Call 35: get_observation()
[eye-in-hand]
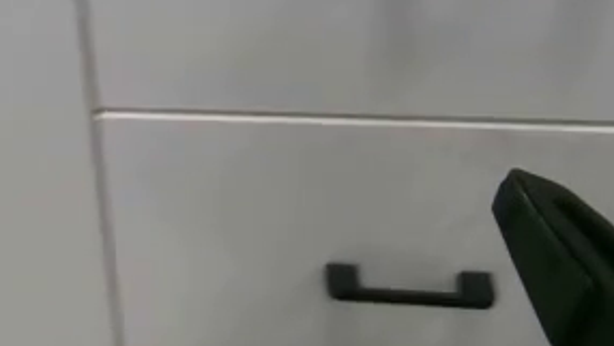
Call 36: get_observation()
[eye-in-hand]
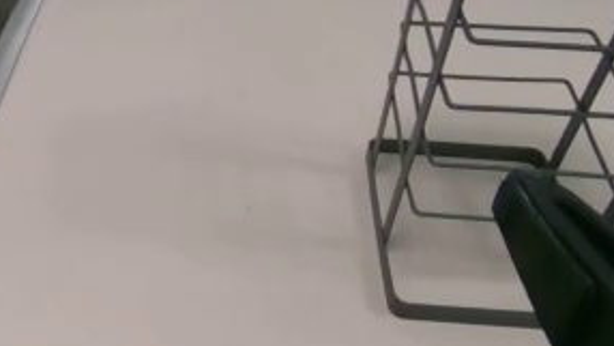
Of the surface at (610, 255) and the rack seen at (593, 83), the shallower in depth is the surface at (610, 255).
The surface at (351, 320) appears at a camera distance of 0.380m.
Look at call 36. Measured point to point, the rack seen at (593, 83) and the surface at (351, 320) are 0.196m apart.
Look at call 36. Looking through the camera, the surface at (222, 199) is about 0.446m away.
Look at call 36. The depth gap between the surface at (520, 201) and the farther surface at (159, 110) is 0.390m.
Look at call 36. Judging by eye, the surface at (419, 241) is 0.430m from the camera.
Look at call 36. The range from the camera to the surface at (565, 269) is 0.114m.
